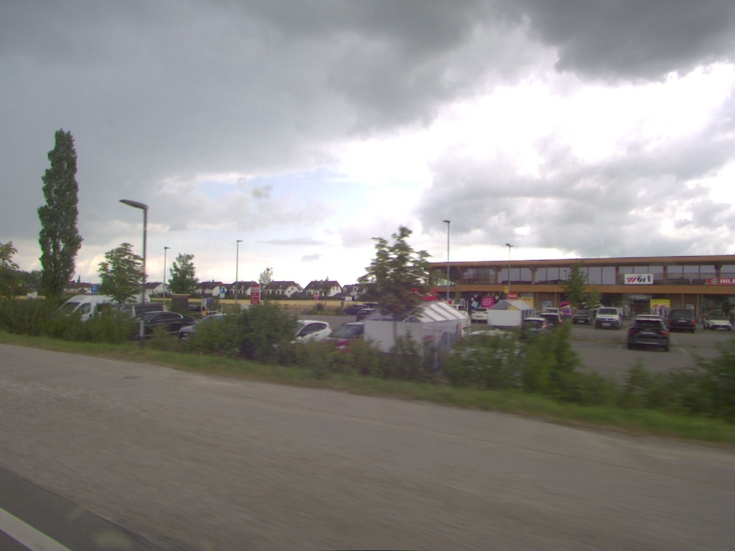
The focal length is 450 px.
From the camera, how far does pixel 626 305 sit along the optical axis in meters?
57.3

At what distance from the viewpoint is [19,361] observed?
10710 millimetres

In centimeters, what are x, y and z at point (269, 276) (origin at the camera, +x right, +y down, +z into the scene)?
(-1458, 15, 6728)

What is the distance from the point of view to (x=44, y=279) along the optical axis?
4374cm

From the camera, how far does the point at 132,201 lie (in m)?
12.3

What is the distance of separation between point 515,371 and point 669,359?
14.4m

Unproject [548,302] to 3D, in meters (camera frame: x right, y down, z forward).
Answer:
(25.07, 3.60, 62.33)

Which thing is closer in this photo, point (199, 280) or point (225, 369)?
point (225, 369)

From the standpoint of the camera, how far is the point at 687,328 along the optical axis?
37.3 m

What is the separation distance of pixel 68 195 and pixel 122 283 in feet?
99.5

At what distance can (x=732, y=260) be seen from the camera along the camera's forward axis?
2189 inches

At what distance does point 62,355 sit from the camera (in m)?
12.0

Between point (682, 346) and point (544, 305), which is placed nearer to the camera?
point (682, 346)

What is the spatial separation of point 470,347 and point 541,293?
56.1 metres

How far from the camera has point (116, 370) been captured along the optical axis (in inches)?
384

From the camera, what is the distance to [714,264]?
58.6m

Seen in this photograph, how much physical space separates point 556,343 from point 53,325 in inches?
889

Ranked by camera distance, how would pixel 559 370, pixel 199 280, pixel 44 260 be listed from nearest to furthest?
pixel 559 370
pixel 44 260
pixel 199 280

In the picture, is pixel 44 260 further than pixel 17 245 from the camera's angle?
Yes

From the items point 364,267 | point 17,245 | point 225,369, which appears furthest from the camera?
point 17,245

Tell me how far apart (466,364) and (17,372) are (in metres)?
9.51

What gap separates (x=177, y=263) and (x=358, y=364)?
5106 cm

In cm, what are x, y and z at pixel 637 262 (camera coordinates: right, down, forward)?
(3668, -171, 6099)
